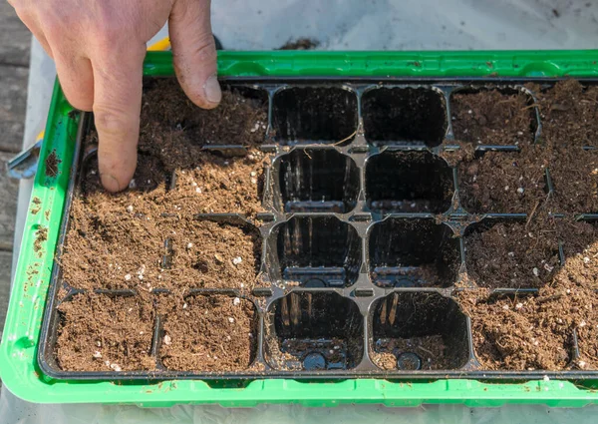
The empty tray cell at (419, 333) is approximately 2.0 inches in width.
In reality, the soil-filled cell at (105, 333) is 1.9 inches wide.
The actual distance between the soil-filled cell at (105, 333) and the empty tray cell at (419, 333) is close to 6.6 inches.
